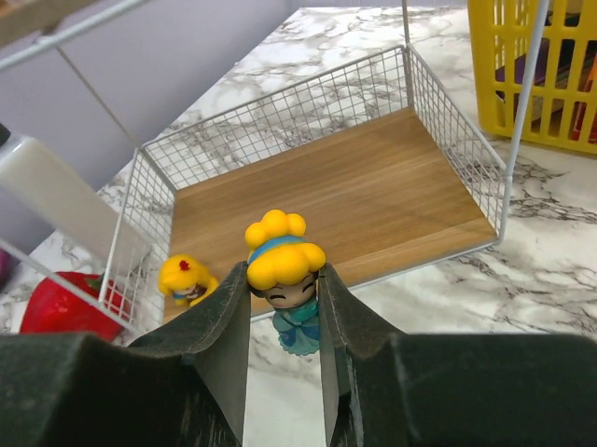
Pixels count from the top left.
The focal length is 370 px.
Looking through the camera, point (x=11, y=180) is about 28cm away.
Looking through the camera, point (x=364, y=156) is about 38cm away.
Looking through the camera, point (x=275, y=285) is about 13cm away.
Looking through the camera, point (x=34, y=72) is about 44cm away.
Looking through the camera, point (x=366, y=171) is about 36cm away.
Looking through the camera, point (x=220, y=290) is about 11cm away.
